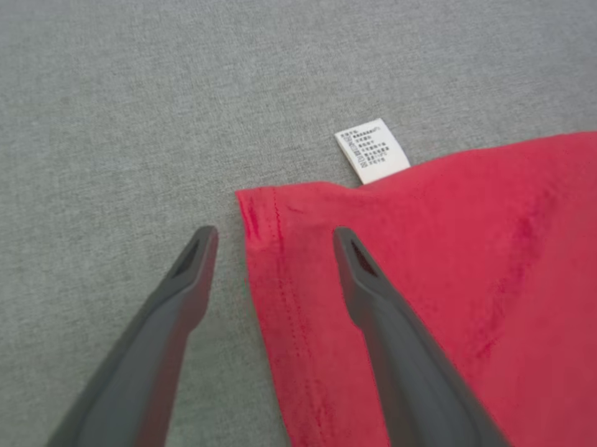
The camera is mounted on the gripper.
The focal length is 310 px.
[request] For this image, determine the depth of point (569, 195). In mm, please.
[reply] 151mm.
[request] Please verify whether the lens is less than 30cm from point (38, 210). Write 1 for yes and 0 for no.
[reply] 1
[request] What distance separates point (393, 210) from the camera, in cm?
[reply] 14.2cm.
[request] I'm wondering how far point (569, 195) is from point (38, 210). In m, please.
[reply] 0.246m.
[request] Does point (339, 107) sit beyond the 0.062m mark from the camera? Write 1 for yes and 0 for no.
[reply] 1
